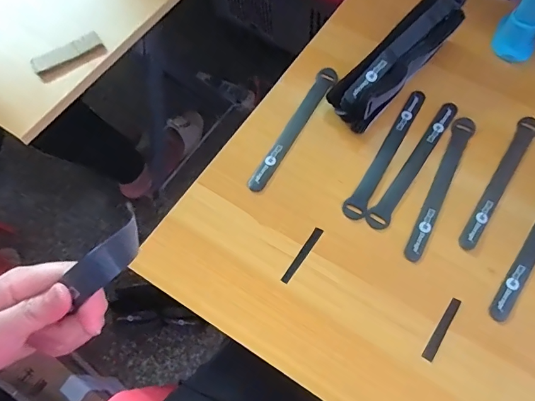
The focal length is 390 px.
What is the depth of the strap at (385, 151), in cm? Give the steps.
Opposite edges: (415, 91), (349, 218)
True size: about 17.2 cm
Apparent size = sqrt((415 - 349)^2 + (218 - 91)^2) = 143 px
Distance from the camera = focal length * true size / apparent size = 390 * 17.2 / 143 = 46.9 cm
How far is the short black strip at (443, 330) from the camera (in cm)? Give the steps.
Opposite edges: (456, 298), (425, 360)
True size: about 6.8 cm
Apparent size = sqrt((456 - 425)^2 + (360 - 298)^2) = 69 px
Distance from the camera = focal length * true size / apparent size = 390 * 6.8 / 69 = 38.4 cm
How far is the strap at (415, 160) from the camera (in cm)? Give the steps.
Opposite edges: (448, 102), (373, 227)
True size: about 17.3 cm
Apparent size = sqrt((448 - 373)^2 + (227 - 102)^2) = 146 px
Distance from the camera = focal length * true size / apparent size = 390 * 17.3 / 146 = 46.2 cm
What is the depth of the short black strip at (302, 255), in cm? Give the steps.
Opposite edges: (320, 228), (282, 282)
True size: about 7.1 cm
Apparent size = sqrt((320 - 282)^2 + (282 - 228)^2) = 66 px
Distance from the camera = focal length * true size / apparent size = 390 * 7.1 / 66 = 42.0 cm
